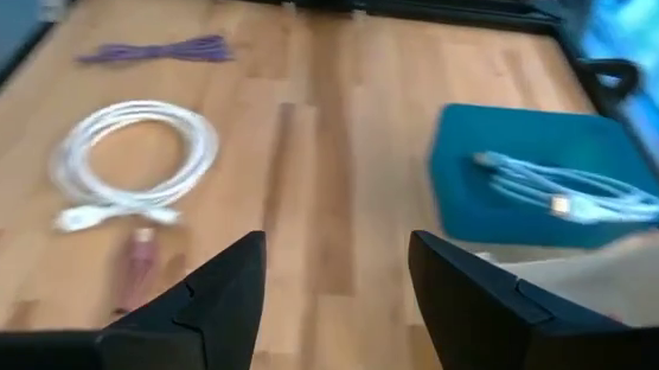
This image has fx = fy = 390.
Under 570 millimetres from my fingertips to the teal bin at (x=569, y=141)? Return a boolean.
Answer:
true
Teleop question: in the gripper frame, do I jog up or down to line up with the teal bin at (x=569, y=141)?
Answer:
down
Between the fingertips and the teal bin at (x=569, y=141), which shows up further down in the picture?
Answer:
the fingertips
